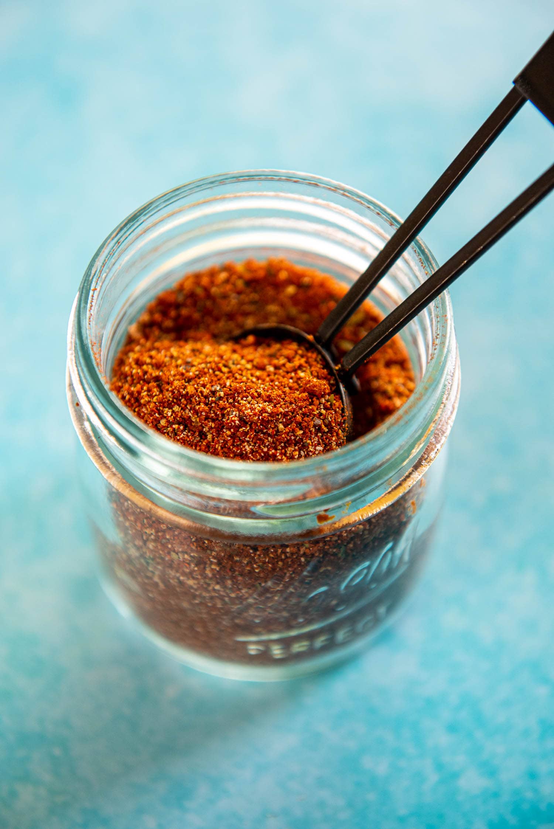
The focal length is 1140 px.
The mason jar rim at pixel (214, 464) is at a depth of 19 cm.
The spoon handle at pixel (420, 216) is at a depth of 20 cm.
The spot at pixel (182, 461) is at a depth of 19 cm.
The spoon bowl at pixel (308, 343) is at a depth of 23 cm.
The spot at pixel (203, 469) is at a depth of 19 cm.
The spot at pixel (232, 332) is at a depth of 24 cm.
